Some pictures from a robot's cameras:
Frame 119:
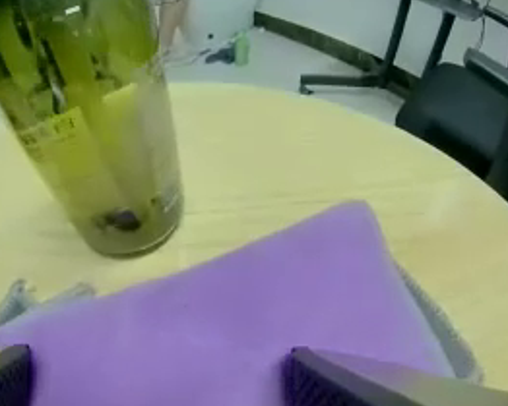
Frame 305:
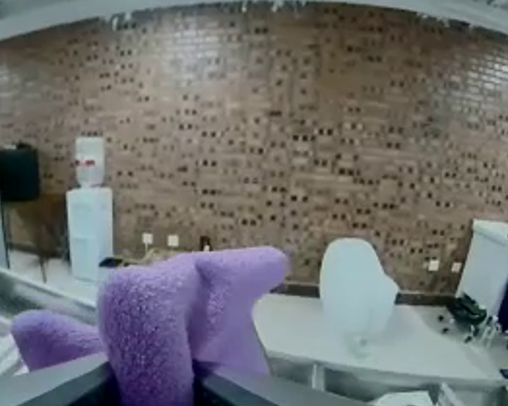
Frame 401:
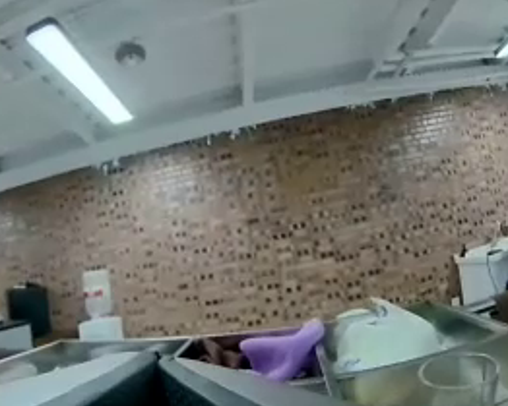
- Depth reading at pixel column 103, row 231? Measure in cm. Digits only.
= 347
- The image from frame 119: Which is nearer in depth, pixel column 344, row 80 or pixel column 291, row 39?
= pixel column 344, row 80
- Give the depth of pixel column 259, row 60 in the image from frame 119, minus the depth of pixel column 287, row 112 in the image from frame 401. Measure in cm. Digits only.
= -145
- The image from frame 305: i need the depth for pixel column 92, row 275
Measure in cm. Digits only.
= 299
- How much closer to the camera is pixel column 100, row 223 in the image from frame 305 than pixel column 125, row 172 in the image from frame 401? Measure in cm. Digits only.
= 66
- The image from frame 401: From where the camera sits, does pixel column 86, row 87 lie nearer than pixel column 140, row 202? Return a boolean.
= True
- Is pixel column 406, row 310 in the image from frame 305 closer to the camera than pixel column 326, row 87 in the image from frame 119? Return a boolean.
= False
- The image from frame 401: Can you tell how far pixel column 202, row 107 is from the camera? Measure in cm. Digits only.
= 387
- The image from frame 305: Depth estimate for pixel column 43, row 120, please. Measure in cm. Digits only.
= 309
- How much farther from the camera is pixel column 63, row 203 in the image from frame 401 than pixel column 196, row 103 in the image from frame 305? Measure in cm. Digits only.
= 49
